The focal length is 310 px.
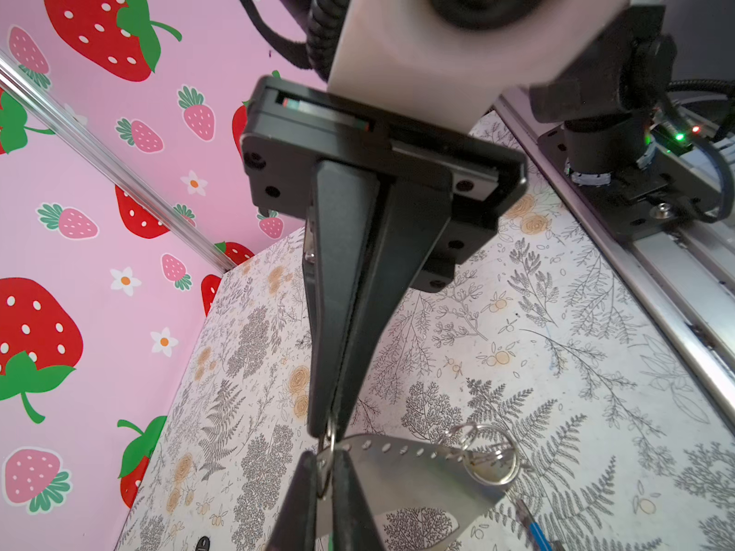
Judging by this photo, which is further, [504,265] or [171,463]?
[171,463]

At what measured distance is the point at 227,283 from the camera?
0.762 meters

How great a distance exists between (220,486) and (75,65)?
2.451 ft

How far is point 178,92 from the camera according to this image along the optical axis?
0.570 m

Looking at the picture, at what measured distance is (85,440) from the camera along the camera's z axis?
45.2 centimetres

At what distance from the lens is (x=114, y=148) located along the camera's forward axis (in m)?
0.636

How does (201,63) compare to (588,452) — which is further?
(201,63)

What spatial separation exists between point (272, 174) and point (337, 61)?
0.133 feet

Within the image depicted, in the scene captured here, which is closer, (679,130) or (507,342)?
(507,342)

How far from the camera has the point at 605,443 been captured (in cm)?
24.1

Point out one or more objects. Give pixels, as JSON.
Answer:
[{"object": "keyring", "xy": [515, 458]}]

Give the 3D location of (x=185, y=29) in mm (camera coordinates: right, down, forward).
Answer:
(-314, -395, 508)

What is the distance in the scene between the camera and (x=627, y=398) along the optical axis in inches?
9.91

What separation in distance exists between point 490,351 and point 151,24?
703 millimetres

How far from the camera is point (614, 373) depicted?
264 mm

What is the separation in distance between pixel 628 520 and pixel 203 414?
0.536m

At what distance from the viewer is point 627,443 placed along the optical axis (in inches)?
9.30

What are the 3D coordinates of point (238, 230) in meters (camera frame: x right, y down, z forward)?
(-0.351, -0.112, 0.792)
